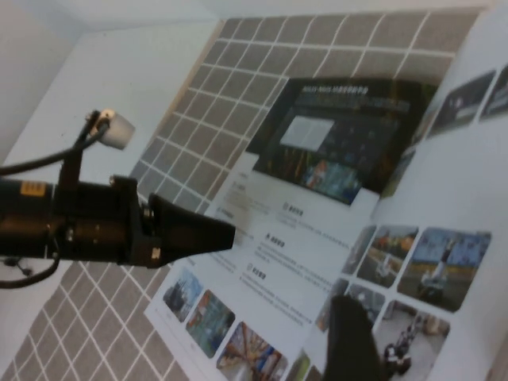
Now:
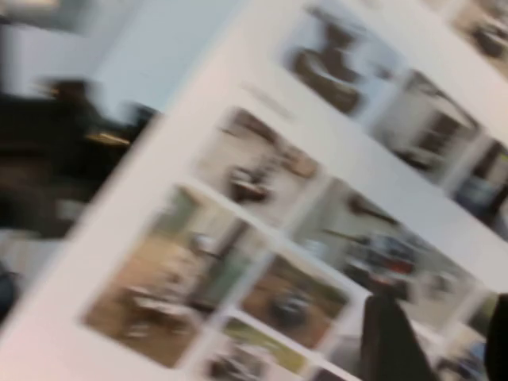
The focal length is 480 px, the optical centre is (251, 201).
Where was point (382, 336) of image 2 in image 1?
on the gripper
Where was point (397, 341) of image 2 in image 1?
on the gripper
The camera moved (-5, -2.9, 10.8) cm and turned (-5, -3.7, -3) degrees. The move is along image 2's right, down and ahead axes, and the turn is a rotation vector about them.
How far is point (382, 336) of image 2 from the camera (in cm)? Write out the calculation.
Same point in image 1: it moves with the camera, so can't triangulate
Depth by eye ≈ 9.3 cm
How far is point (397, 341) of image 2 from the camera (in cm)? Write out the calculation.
Same point in image 1: it moves with the camera, so can't triangulate
Depth by eye ≈ 9.2 cm
